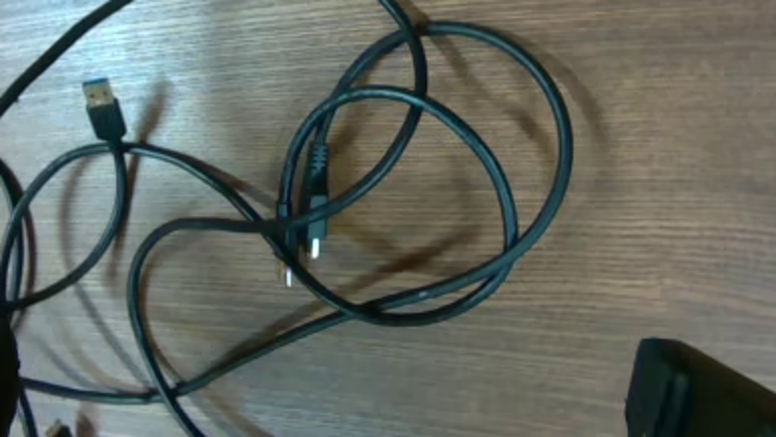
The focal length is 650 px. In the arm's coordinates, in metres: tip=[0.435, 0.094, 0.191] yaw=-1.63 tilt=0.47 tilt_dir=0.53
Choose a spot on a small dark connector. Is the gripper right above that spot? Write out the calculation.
Small dark connector: pixel (101, 101)
Where the gripper would land: (457, 191)
Offset right in the picture ≈ -0.184 m
Offset up in the picture ≈ 0.039 m
Picture right, in the arm's axes = (cos(yaw), sin(yaw)) = (cos(-1.63), sin(-1.63)) = (-0.059, -0.998)
Picture up, in the arm's axes = (-sin(yaw), cos(yaw)) = (0.998, -0.059)
Move = offset right * picture right + offset up * picture up = -0.184 * (-0.059, -0.998) + 0.039 * (0.998, -0.059) = (0.050, 0.181) m
Goal = tip + move = (0.435, 0.094) + (0.050, 0.181) = (0.485, 0.275) m
Length of the move = sqrt(0.050^2 + 0.181^2) = 0.188 m
Lined up (within 0.02 m)? 0.188 >= 0.02, so no
